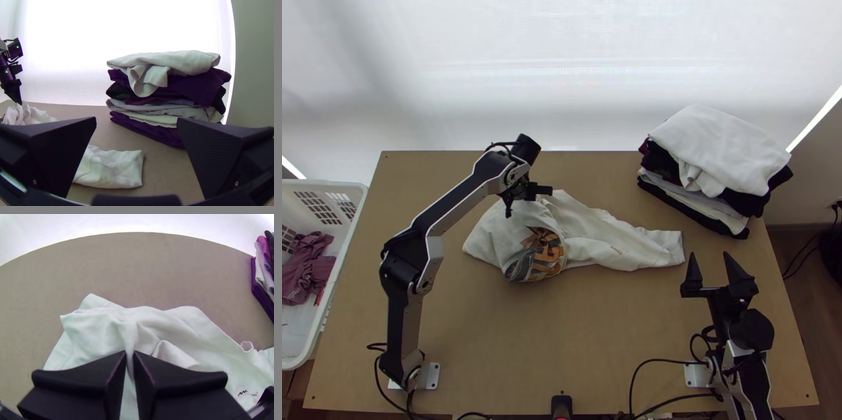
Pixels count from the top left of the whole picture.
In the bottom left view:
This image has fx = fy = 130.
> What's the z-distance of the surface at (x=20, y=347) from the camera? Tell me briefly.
It's about 163 millimetres away.
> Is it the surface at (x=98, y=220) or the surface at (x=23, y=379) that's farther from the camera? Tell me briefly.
That would be the surface at (x=98, y=220).
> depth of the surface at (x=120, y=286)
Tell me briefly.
Roughly 206 millimetres from the viewpoint.
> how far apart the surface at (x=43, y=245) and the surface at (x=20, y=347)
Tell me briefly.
228 millimetres or so.
